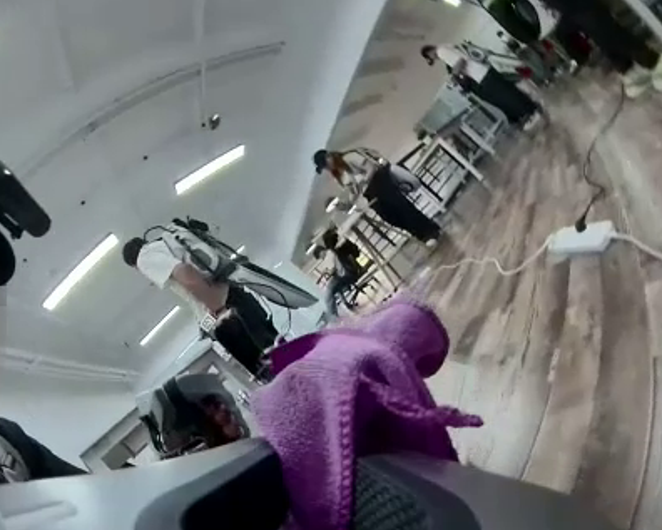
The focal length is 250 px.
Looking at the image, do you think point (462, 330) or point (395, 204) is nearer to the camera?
point (462, 330)

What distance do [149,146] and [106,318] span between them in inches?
131.87

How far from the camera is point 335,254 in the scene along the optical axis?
3915 mm

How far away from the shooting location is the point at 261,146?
4.575 meters

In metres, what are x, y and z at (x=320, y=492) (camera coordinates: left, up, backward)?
(0.003, -0.076, -0.064)

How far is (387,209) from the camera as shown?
2396 millimetres

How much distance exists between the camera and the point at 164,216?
13.600 feet

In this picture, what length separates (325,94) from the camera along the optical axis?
3.654 metres

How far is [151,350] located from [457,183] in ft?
23.964

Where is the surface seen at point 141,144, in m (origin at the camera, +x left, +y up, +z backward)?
(2.509, 1.751, -2.873)

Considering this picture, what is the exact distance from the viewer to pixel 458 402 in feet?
1.857

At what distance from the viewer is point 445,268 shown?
1.610m

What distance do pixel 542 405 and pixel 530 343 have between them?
0.191 meters

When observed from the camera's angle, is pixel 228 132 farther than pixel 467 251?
Yes

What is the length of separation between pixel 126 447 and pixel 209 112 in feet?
13.813

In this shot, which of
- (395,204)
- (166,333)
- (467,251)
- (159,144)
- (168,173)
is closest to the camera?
(467,251)

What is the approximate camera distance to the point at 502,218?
137.0cm

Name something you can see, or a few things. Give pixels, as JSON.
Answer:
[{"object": "cloth", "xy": [351, 395]}]
